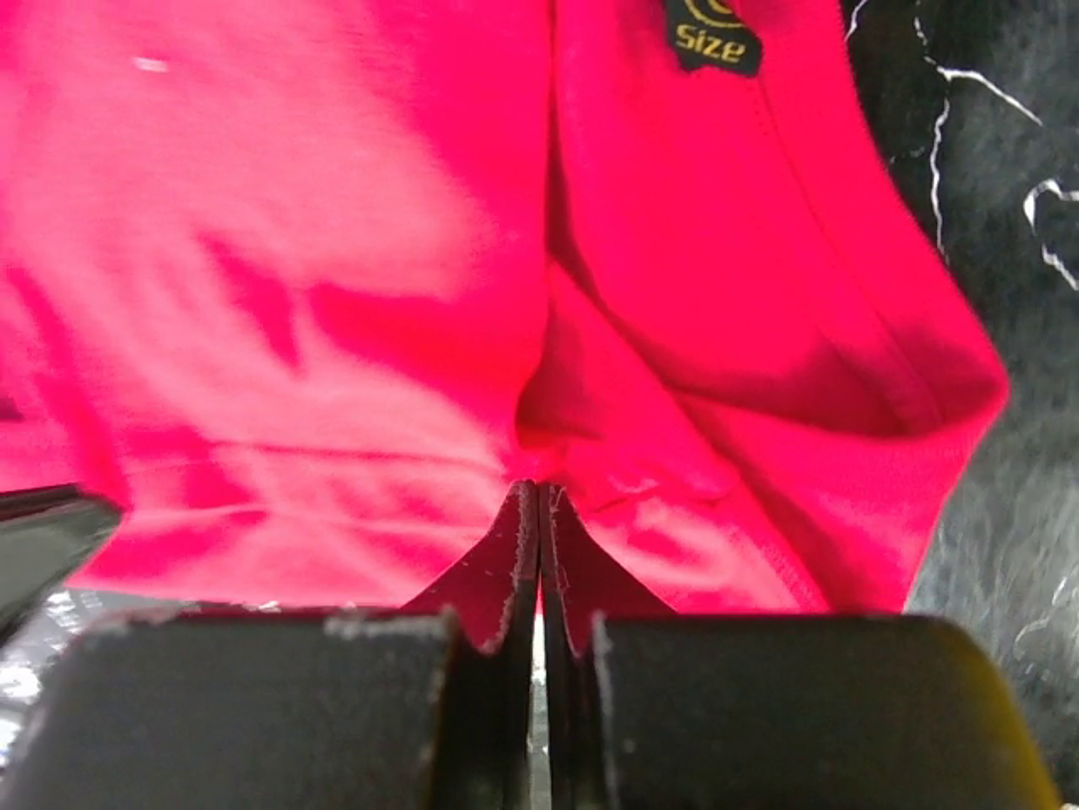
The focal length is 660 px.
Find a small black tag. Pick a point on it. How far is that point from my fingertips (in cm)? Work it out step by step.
Where the fingertips would meet: pixel (538, 498), depth ≈ 14.9 cm
Small black tag: pixel (705, 34), depth ≈ 10.3 cm
Ahead = object depth - fingertip depth = 10.3 - 14.9 = -4.6 cm
Right of the fingertips ≈ 2.7 cm
Down from the fingertips ≈ -7.9 cm
Total distance = sqrt(ahead^2 + right^2 + down^2) = sqrt((-4.6)^2 + 2.7^2 + (-7.9)^2) = 9.5 cm
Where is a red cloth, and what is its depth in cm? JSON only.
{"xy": [354, 265], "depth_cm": 14.4}
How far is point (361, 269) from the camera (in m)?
0.14
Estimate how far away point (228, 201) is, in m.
0.14
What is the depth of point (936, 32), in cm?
9.9
